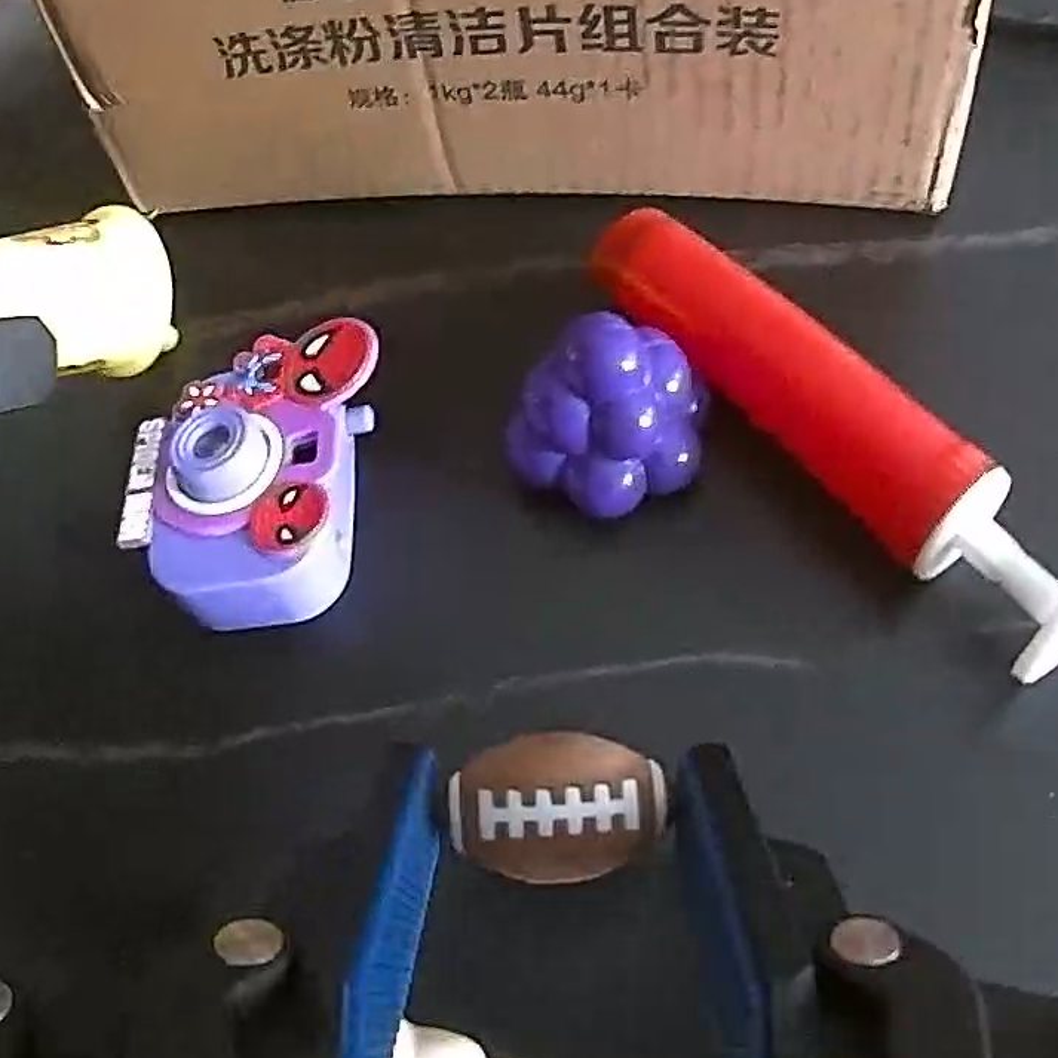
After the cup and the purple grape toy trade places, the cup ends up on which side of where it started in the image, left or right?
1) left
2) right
2
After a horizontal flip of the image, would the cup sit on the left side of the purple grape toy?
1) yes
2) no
2
